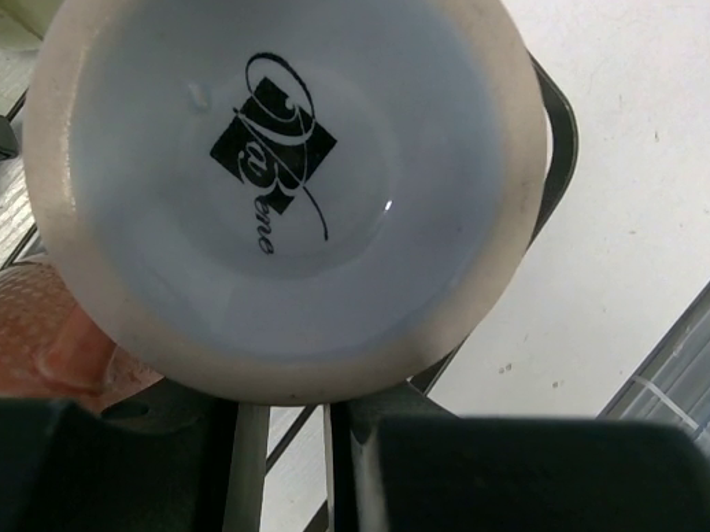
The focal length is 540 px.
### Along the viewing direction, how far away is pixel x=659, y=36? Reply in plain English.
Somewhere near 31.1 cm.

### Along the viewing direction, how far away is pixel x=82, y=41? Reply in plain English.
Somewhere near 6.0 cm.

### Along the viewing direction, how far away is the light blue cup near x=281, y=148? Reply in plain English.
Somewhere near 7.4 cm.

